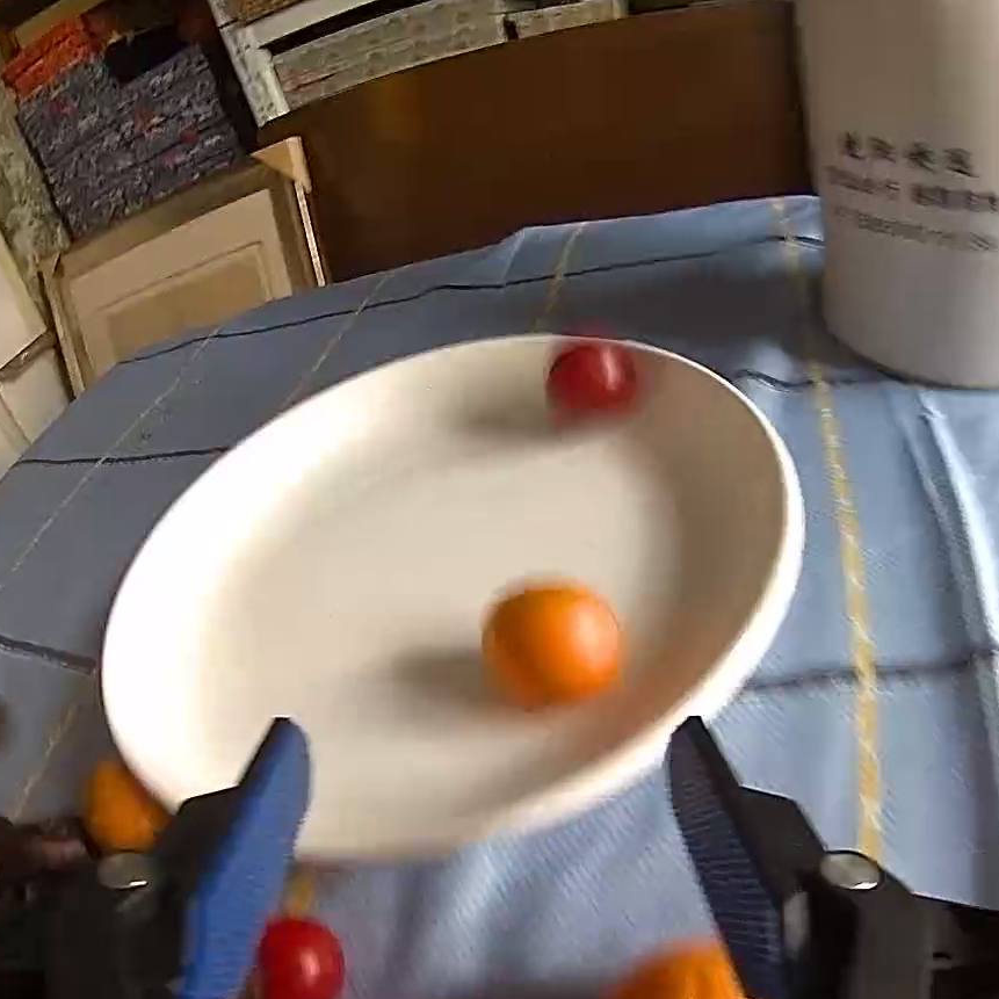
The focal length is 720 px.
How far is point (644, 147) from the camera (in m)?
0.93
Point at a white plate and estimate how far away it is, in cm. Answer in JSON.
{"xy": [323, 578], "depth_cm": 28.6}
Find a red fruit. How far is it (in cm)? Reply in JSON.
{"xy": [593, 374], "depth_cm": 29.0}
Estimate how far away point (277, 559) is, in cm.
30.5
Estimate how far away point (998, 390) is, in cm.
26.3
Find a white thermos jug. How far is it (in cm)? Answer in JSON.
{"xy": [941, 75], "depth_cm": 19.1}
